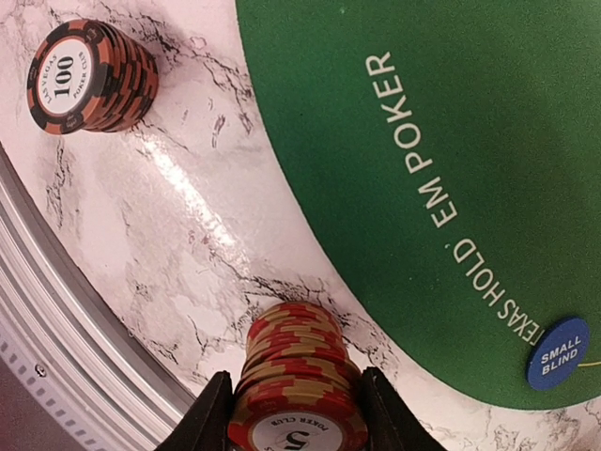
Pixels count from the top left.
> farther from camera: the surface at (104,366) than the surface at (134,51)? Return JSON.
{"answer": true}
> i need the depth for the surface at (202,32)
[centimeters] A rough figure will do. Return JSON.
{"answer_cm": 11}
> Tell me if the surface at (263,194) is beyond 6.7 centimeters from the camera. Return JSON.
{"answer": true}
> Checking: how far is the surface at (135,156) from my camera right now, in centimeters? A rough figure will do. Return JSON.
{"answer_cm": 12}
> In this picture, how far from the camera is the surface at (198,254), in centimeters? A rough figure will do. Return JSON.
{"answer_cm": 13}
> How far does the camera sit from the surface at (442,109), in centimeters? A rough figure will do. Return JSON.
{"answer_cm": 11}
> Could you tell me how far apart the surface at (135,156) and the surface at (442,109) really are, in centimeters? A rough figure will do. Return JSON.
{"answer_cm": 12}
